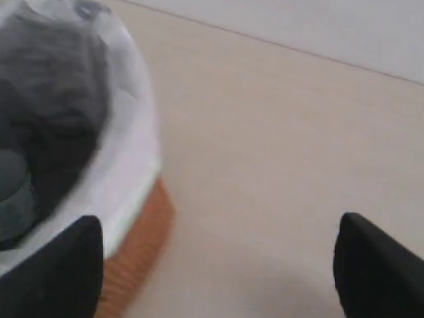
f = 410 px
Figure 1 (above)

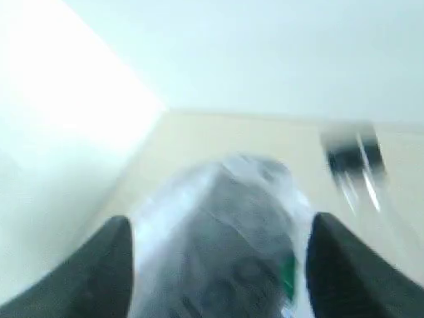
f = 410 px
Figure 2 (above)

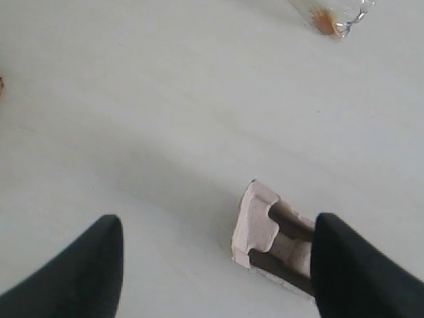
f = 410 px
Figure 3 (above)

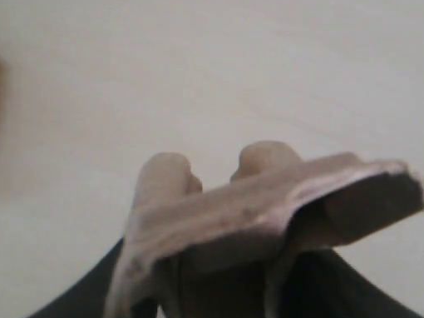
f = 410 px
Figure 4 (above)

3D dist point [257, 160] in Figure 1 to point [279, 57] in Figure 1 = 0.162m
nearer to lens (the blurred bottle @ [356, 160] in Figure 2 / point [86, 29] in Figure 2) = The blurred bottle @ [356, 160] in Figure 2
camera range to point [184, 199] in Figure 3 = 0.394m
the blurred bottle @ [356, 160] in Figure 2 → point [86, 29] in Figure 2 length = 0.606m
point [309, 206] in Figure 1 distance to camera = 0.467m
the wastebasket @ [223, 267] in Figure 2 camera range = 0.439m
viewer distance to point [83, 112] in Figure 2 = 0.890m
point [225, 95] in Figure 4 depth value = 0.356m
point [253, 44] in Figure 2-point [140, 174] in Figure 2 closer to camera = Point [253, 44] in Figure 2
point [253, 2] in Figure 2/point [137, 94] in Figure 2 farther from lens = Point [137, 94] in Figure 2
